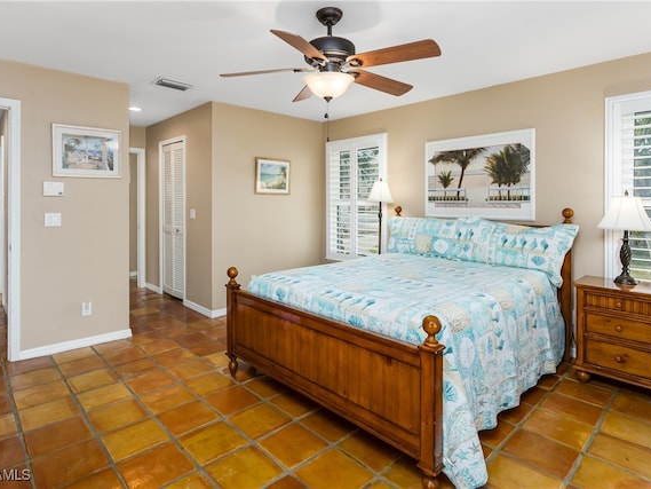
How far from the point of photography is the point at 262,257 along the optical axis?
17.2 ft

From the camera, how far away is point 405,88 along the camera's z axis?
2736 millimetres

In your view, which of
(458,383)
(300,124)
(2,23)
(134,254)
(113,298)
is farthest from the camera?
(134,254)

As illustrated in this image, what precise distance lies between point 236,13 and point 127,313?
313 cm

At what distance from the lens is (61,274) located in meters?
3.67

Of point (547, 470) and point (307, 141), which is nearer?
point (547, 470)

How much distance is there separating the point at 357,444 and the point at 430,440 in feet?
1.92

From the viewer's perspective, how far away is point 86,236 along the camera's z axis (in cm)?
379

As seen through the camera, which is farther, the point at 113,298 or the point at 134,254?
the point at 134,254

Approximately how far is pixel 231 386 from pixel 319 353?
945 mm

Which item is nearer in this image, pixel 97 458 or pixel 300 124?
pixel 97 458

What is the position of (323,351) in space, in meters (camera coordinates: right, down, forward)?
(-0.02, 0.68, 2.48)

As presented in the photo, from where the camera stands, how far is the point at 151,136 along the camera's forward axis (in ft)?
19.8

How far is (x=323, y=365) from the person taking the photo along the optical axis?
2492 millimetres

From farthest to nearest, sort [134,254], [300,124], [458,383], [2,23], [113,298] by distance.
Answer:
[134,254], [300,124], [113,298], [2,23], [458,383]

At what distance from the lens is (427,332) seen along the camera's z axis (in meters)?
1.86

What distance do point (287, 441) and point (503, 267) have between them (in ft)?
7.73

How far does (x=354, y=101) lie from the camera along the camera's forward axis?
15.3ft

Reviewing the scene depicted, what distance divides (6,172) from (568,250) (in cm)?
558

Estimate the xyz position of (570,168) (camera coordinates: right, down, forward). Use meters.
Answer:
(2.23, -0.69, 3.61)

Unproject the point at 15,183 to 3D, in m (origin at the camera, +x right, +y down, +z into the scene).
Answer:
(-2.73, -0.53, 3.38)

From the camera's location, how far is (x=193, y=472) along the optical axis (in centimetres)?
204

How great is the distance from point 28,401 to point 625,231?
4659mm
